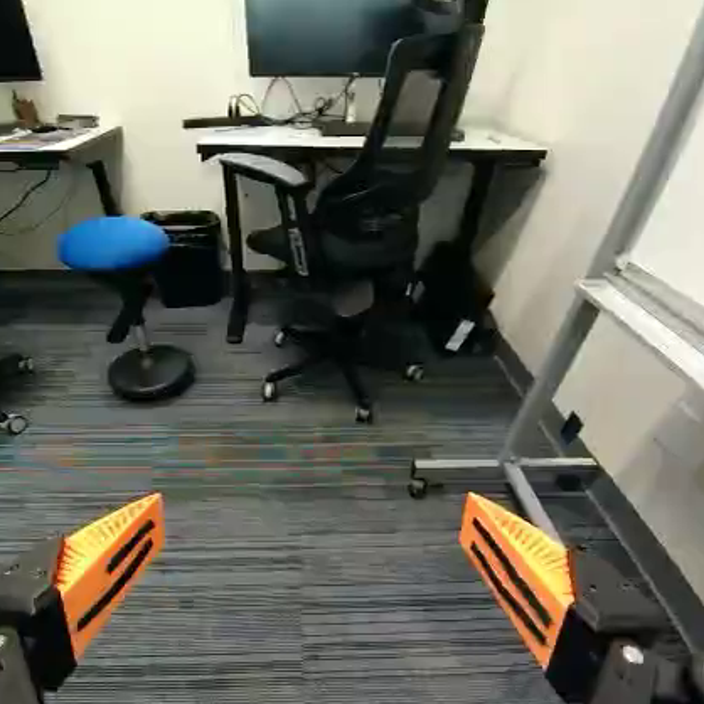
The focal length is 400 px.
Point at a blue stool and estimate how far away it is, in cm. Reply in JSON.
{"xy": [112, 248], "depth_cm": 117.1}
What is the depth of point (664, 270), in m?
0.67
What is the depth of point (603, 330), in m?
1.19
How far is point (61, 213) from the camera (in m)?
2.04
